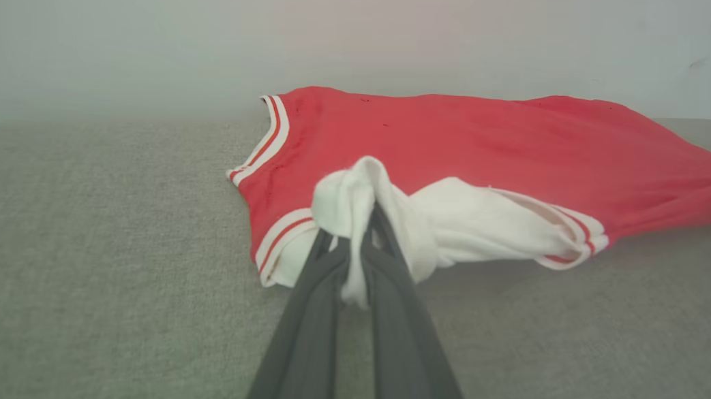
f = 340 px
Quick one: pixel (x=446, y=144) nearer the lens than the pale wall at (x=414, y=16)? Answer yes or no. yes
